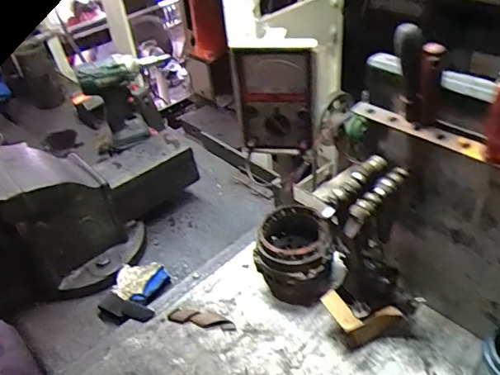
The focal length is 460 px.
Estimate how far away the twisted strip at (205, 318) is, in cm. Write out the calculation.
Edges: (166, 316), (235, 324)
Real span ~ 11.7 cm
Span in the image = sqrt((235 - 166)**2 + (324 - 316)**2) = 69 px
Depth = focal length * real span / span in the image = 460 * 11.7 / 69 = 78.0 cm
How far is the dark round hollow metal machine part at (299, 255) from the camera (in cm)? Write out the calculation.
Edges: (295, 204), (295, 305)
Real span ~ 17.4 cm
Span in the image = 305 - 204 = 101 px
Depth = focal length * real span / span in the image = 460 * 17.4 / 101 = 79.2 cm
